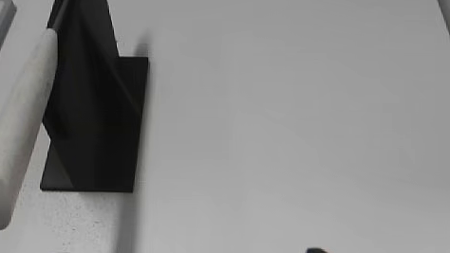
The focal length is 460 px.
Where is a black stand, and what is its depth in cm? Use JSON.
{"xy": [93, 115], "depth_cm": 36.6}
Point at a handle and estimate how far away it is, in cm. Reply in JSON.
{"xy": [5, 162], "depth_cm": 22.6}
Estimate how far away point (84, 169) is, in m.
0.36
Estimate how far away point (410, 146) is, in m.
0.40
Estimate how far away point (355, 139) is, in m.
0.41
